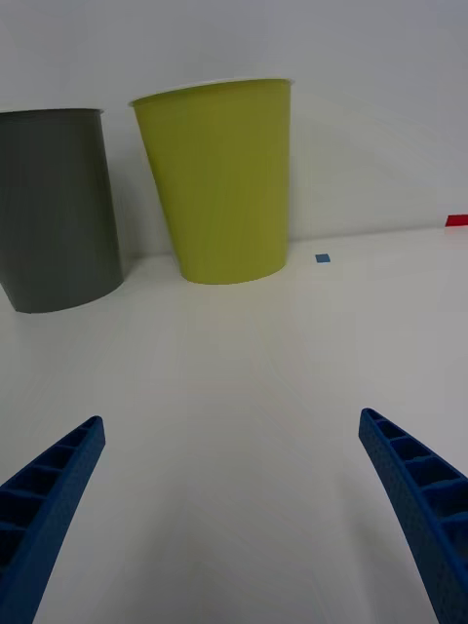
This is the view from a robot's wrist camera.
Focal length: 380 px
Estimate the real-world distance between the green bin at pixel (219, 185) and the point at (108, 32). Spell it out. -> Thirty centimetres.
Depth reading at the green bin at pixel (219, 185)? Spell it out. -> Forty-four centimetres.
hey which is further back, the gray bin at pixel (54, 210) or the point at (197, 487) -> The gray bin at pixel (54, 210).
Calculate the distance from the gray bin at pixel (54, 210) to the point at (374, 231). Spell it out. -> Forty-nine centimetres.
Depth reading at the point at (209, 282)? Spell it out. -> Fifty-one centimetres.
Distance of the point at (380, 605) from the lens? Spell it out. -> Fifteen centimetres.
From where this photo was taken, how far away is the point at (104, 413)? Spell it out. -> Twenty-nine centimetres.
